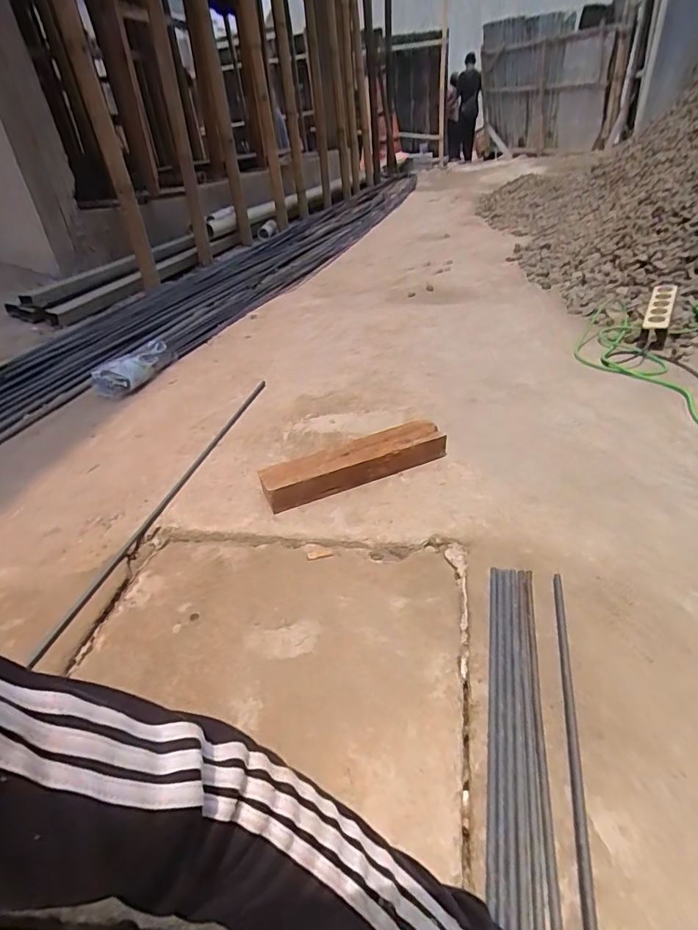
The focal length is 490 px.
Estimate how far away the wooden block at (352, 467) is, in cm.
88.5
